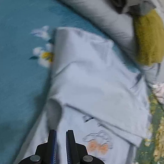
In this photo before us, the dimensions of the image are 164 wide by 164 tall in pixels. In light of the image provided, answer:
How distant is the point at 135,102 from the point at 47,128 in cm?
26.3

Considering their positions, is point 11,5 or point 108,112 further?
point 108,112

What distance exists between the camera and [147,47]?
0.941 ft

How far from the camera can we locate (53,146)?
85 mm

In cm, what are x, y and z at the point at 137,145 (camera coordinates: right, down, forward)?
(17.4, 18.0, 32.7)

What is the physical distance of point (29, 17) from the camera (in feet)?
0.605

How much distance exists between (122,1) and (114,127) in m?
0.286

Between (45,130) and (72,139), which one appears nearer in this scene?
(72,139)

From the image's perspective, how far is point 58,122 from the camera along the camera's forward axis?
0.584 ft

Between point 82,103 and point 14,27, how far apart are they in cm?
16.8

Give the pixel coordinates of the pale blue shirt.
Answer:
(91,86)

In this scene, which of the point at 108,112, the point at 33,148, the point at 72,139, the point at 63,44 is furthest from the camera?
the point at 108,112

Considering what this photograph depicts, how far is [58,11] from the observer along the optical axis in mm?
222

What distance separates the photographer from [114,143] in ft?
0.907

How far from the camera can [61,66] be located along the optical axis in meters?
0.202

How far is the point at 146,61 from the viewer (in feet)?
1.017

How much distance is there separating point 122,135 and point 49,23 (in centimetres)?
29.7

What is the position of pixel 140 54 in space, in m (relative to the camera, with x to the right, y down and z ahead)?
(0.155, -0.074, 0.309)
